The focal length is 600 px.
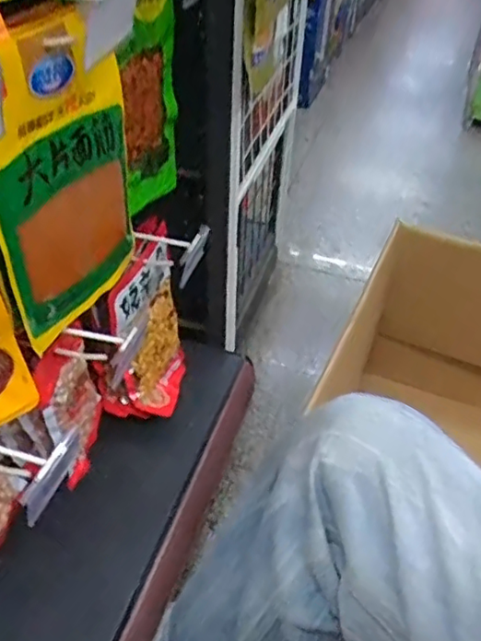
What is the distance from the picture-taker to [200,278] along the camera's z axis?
977 millimetres

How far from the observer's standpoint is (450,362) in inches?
41.00

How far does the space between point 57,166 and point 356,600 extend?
41.7 cm

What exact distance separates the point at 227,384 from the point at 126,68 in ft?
1.785

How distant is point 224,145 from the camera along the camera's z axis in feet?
2.631

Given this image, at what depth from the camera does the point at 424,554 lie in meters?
0.370

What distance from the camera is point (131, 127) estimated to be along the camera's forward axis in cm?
70.9

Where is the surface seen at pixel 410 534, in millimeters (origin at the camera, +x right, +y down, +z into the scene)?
(111, 140, 375)

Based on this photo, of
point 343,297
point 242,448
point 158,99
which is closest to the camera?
point 158,99

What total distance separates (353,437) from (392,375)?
29.25 inches

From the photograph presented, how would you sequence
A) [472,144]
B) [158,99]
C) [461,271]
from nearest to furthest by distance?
[158,99] → [461,271] → [472,144]

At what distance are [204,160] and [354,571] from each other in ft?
1.958

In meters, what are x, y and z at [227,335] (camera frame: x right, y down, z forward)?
(-0.022, 0.027, 1.023)

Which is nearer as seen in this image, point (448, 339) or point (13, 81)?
point (13, 81)

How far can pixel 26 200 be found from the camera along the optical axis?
501 millimetres

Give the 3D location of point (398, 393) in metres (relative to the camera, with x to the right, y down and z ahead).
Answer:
(0.307, 0.142, 1.136)

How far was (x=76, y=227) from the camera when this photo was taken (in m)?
0.581

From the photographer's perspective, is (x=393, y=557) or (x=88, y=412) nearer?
(x=393, y=557)

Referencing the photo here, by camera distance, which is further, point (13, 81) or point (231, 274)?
point (231, 274)

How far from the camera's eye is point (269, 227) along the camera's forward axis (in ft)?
4.153

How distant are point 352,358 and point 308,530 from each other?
0.737m

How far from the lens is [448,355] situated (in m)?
1.036

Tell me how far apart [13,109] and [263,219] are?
772 millimetres
